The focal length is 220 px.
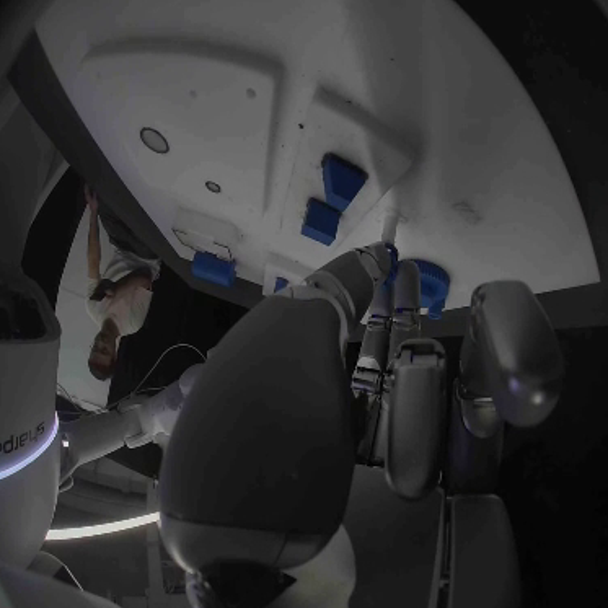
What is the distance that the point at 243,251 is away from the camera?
290 mm

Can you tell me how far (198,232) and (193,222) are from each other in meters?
0.011

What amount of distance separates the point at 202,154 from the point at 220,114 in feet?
0.120

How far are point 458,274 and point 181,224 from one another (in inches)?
10.74

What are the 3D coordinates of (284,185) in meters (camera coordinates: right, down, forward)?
(-0.015, -0.067, 0.152)

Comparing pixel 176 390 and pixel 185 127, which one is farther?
pixel 176 390

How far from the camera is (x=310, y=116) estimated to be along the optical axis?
0.087 m

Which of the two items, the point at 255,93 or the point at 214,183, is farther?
the point at 214,183

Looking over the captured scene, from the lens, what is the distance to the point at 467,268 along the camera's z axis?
0.154m

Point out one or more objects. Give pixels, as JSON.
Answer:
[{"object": "gear", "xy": [424, 282]}]

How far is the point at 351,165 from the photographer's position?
0.106m

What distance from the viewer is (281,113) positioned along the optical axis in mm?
100

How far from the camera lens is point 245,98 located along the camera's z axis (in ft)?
0.289

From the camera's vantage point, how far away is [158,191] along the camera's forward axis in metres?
0.196

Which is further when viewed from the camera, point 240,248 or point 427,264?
point 240,248

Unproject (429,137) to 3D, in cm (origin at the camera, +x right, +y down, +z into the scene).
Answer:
(5.6, -6.4, 8.4)

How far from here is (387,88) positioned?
73 mm

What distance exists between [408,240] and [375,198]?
55 millimetres
